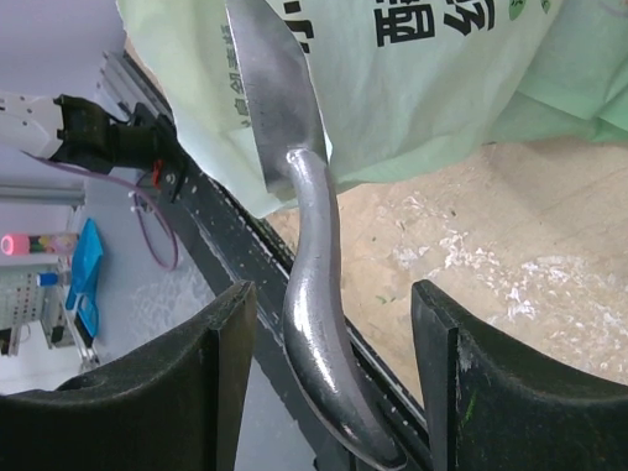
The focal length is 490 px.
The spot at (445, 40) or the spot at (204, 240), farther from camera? Looks like the spot at (204, 240).
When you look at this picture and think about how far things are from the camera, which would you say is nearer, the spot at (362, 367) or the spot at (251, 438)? The nearer one is the spot at (362, 367).
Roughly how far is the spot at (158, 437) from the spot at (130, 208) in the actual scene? They're about 811 mm apart.
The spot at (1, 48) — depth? Somewhere near 813 mm.
